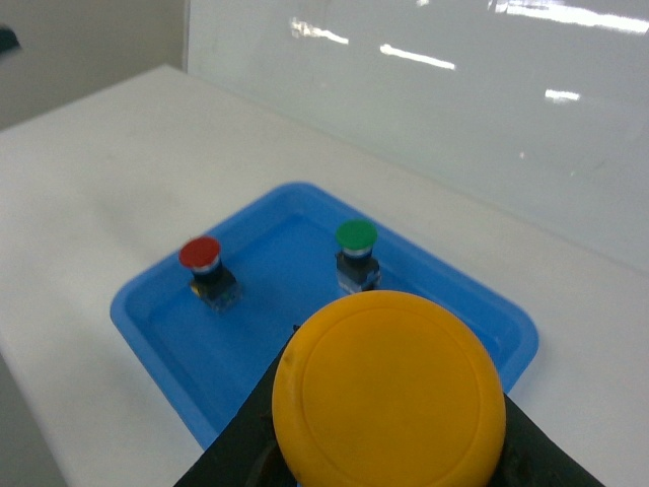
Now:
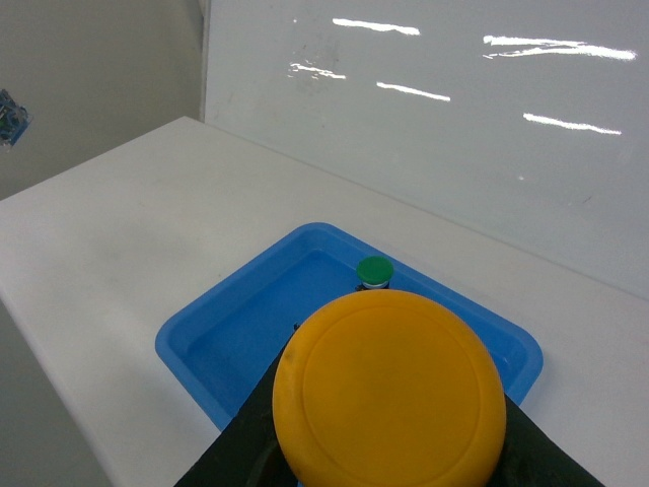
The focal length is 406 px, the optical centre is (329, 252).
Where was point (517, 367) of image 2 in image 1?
[510, 348]
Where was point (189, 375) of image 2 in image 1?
[144, 345]
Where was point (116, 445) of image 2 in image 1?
[60, 419]
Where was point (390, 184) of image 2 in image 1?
[382, 146]
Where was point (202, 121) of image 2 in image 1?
[184, 70]
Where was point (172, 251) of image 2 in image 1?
[140, 208]
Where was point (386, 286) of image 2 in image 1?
[369, 255]
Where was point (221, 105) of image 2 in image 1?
[203, 53]
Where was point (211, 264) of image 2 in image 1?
[181, 224]
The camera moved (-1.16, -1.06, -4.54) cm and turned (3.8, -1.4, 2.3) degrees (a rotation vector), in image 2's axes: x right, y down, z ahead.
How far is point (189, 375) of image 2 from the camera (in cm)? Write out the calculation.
Match in image 1: (144, 345)
Lens distortion: small
Without the rotation = (144, 345) rotated by (-3.8, 1.4, -2.3) degrees = (157, 380)
Shift in x = 157 − 189 = -32 px
Pixels from centre = 157 − 329 = -172 px
Depth = (focal length × move right − pixels from centre × move ahead) / shift = (406 × (-1.16) − (-172) × (-4.54)) / (-32) = (-470.96 − 780.88) / (-32) = -1251.84 / (-32) = 39.1 cm
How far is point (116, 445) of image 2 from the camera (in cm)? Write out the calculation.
Match in image 1: (60, 419)
Lens distortion: small
Without the rotation = (60, 419) rotated by (-3.8, 1.4, -2.3) degrees = (74, 459)
Shift in x = 74 − 116 = -42 px
Pixels from centre = 74 − 329 = -255 px
Depth = (focal length × move right − pixels from centre × move ahead) / shift = (406 × (-1.16) − (-255) × (-4.54)) / (-42) = (-470.96 − 1157.7) / (-42) = -1628.66 / (-42) = 38.8 cm
